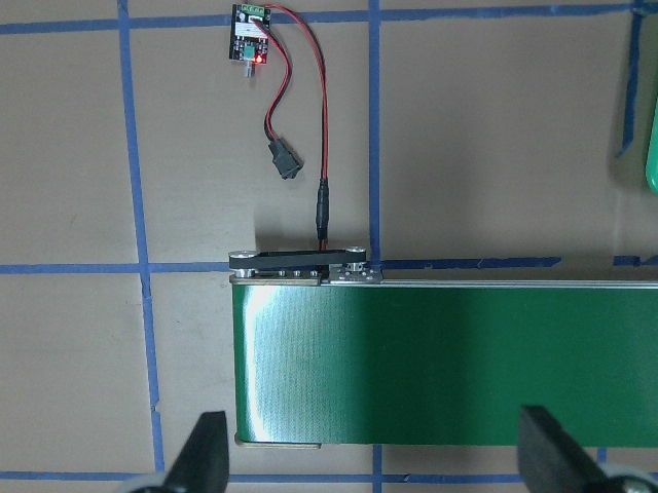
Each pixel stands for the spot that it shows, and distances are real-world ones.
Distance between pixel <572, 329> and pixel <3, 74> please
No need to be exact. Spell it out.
Fifty-nine centimetres.
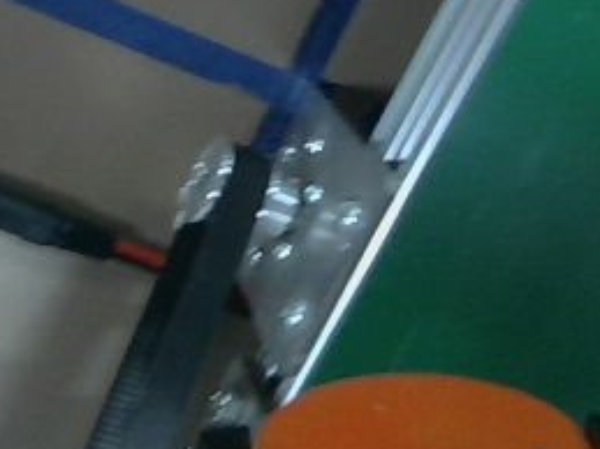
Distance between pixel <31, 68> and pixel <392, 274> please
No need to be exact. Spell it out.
Ten centimetres.
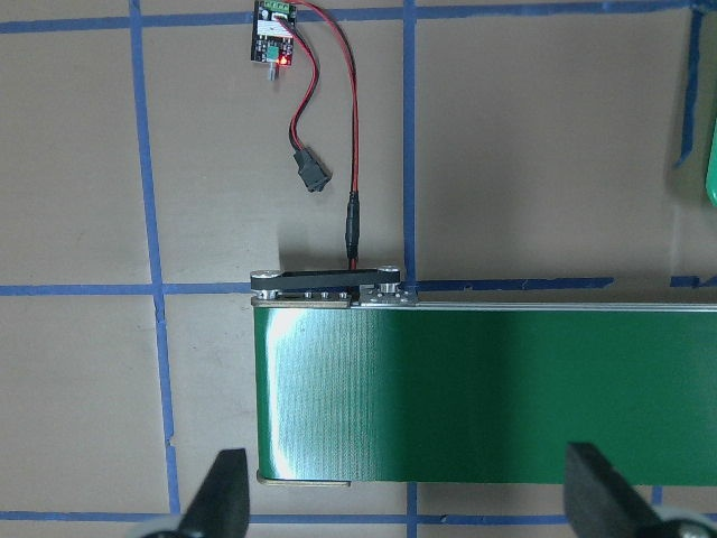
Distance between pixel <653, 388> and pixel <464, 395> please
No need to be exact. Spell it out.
Fifteen centimetres.
